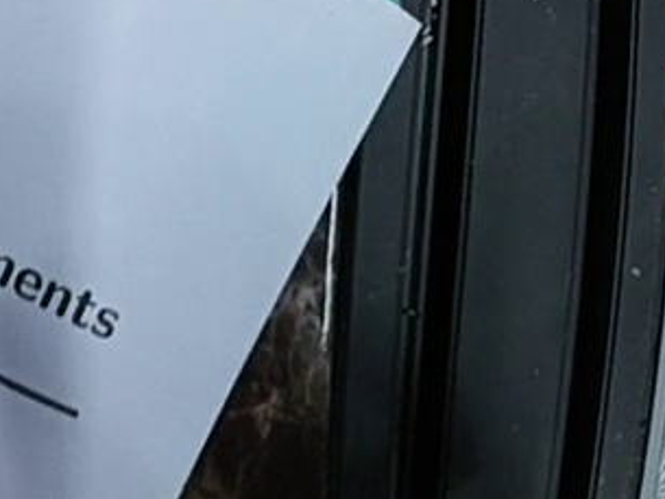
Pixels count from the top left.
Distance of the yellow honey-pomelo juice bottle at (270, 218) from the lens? I can't answer that: there isn't a yellow honey-pomelo juice bottle in the photo.
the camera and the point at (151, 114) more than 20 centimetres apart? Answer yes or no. No
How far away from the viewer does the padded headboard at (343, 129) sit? The camera can't see the padded headboard from here.
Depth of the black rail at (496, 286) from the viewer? 12.0 centimetres
